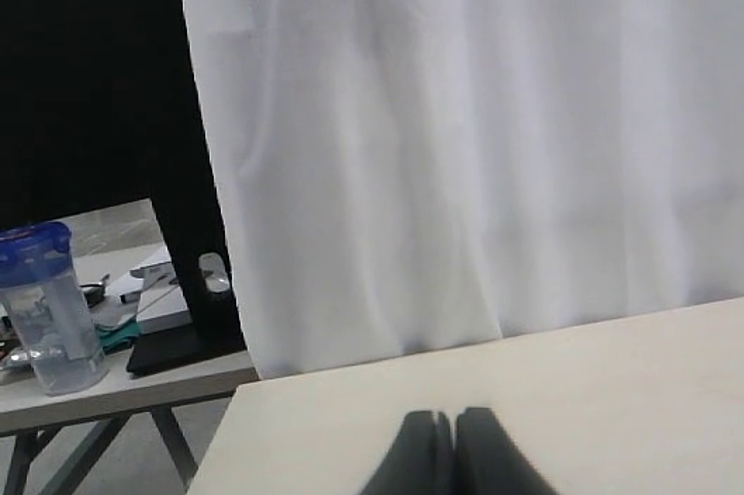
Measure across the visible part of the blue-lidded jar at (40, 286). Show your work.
True span ~ 18.8 cm
Edges: (24, 228), (70, 393)
Span in the image = sqrt((70 - 24)**2 + (393 - 228)**2) = 171 px
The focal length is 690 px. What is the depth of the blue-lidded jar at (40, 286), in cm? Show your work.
Depth = focal length * true span / span in the image = 690 * 18.8 / 171 = 75.9 cm
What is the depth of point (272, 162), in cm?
62.0
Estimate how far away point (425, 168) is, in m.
0.616
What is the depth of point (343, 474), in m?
0.520
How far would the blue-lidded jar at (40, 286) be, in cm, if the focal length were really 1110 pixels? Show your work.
Depth = focal length * true span / span in the image = 1110 * 18.8 / 171 = 122.0 cm
